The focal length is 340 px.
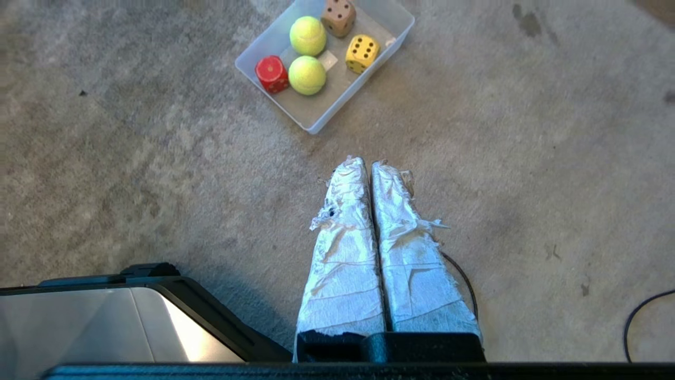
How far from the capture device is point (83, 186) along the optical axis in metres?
0.64

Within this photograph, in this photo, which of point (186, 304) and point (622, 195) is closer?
point (186, 304)

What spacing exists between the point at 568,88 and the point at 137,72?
2.709ft

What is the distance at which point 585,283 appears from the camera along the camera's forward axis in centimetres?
60.0

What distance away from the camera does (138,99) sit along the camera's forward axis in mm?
653

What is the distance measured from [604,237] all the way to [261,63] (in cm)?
69.1

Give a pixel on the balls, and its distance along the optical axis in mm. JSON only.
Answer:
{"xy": [307, 36], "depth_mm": 590}

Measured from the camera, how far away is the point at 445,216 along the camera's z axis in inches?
23.98

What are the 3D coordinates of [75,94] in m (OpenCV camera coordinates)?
(-0.513, -0.192, 0.660)

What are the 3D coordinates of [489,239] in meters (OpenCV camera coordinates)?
(0.273, 0.085, 0.604)

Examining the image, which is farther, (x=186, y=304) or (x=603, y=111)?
(x=603, y=111)

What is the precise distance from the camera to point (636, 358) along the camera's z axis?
1.933ft

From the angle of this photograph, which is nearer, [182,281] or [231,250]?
[182,281]

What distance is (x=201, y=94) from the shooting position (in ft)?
2.13

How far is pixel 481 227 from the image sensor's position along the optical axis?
60.6 centimetres

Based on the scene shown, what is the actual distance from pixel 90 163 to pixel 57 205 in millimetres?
99

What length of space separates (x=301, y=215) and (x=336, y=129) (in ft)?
0.56

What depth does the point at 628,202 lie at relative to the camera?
61.0 centimetres
